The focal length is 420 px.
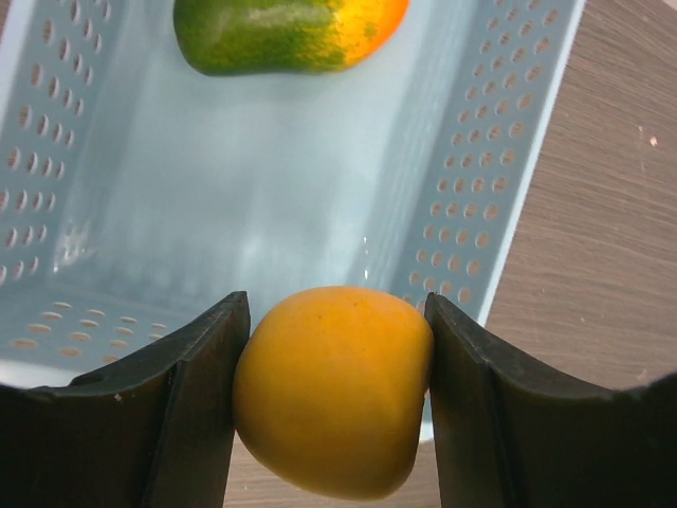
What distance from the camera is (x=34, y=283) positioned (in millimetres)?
189

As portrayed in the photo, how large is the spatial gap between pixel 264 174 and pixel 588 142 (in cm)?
25.6

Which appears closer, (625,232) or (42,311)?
(42,311)

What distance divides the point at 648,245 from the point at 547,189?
131 mm

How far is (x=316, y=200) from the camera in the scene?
9.82 inches

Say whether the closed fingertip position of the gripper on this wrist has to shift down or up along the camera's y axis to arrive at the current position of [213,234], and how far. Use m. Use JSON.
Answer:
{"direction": "up", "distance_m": 0.029}

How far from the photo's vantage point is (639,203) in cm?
35.1

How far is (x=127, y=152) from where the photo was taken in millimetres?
212

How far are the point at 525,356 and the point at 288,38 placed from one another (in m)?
0.173

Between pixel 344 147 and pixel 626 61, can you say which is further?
pixel 626 61

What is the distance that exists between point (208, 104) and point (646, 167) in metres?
0.355

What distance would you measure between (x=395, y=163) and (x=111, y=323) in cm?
18.2

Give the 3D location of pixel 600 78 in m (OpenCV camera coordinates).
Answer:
(0.203, -0.137, 0.319)

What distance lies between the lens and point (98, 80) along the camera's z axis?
19.4 centimetres

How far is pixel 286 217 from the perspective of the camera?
0.802 feet

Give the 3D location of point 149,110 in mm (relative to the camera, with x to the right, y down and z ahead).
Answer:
(-98, -75, 213)

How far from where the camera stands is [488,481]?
0.079m

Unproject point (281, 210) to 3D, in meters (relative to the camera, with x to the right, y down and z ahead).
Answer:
(-0.033, -0.027, 0.243)

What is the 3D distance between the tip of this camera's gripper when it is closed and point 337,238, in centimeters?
11.1

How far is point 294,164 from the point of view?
0.242 metres

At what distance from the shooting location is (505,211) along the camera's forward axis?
7.99 inches

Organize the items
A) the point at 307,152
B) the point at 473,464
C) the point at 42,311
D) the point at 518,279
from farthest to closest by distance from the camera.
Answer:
the point at 518,279 → the point at 307,152 → the point at 42,311 → the point at 473,464

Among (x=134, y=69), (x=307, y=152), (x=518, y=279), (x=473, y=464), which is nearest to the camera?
(x=473, y=464)

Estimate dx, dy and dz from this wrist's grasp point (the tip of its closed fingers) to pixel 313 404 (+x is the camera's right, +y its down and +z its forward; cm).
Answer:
(-0.4, 2.0, -4.8)

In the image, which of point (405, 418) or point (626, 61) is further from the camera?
point (626, 61)

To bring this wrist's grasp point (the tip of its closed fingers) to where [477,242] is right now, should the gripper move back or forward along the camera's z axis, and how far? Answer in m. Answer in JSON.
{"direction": "forward", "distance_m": 0.066}

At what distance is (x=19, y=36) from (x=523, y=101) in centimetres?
21.2
